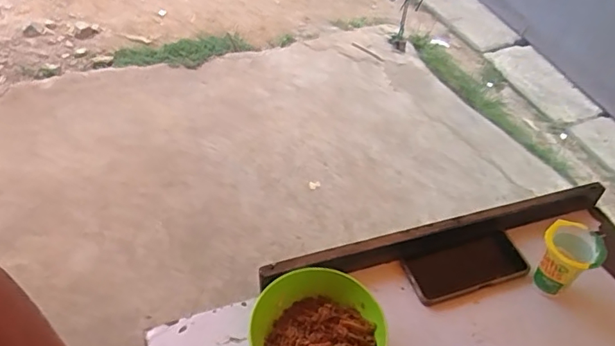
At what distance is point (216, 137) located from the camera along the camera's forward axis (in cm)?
196.8

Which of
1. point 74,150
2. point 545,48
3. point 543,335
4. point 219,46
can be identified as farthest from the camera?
point 219,46

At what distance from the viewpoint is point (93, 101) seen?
2113 mm

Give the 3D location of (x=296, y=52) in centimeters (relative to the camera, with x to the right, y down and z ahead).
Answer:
(-5.5, -59.2, 252.9)

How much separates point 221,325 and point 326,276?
5.92 inches

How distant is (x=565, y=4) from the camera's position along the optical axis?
116.1 centimetres

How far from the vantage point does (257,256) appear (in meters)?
1.66

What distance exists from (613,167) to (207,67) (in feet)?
6.22

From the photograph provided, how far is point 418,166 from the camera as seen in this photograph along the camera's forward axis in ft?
6.63

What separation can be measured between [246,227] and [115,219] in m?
0.43

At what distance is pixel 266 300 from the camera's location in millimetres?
600

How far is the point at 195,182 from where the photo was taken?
72.10 inches

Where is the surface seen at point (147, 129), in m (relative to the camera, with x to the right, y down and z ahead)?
(-0.624, -0.170, 2.014)

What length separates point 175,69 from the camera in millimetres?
2288

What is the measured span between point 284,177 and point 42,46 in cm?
152.0

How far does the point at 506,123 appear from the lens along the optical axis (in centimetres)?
244.1

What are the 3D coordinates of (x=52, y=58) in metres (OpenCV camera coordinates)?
(-1.220, -0.548, 2.465)

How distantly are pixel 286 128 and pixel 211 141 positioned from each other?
32.8 centimetres

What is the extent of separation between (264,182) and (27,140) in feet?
3.01

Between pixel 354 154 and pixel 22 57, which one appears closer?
pixel 354 154

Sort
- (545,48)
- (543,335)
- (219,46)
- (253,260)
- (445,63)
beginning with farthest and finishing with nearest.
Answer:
(445,63) > (219,46) > (253,260) > (545,48) > (543,335)

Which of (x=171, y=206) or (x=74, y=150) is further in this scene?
(x=74, y=150)
